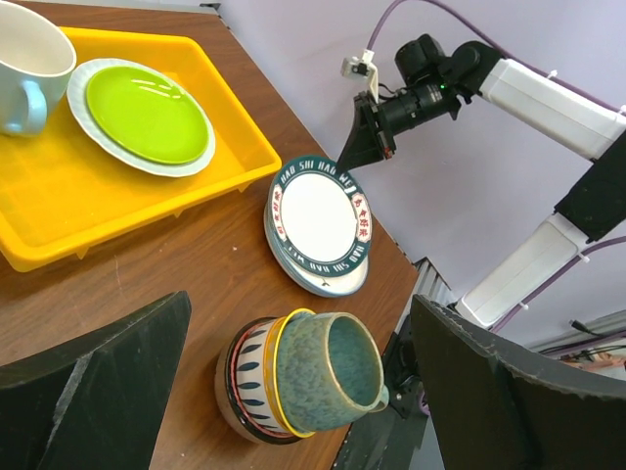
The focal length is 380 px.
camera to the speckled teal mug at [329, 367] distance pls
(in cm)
32.0
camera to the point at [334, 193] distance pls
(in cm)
67.2
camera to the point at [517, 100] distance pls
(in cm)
49.8
